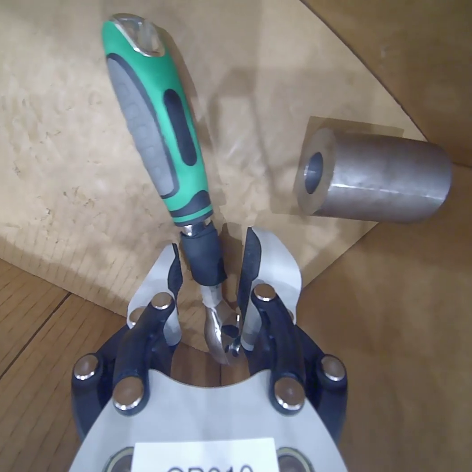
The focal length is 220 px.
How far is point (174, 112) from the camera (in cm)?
8.4
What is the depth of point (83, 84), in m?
0.10
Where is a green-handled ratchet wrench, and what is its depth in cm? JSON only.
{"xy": [143, 73], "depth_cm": 7.6}
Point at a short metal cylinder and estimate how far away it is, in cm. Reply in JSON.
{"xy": [369, 177], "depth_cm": 8.6}
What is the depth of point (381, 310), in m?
0.11
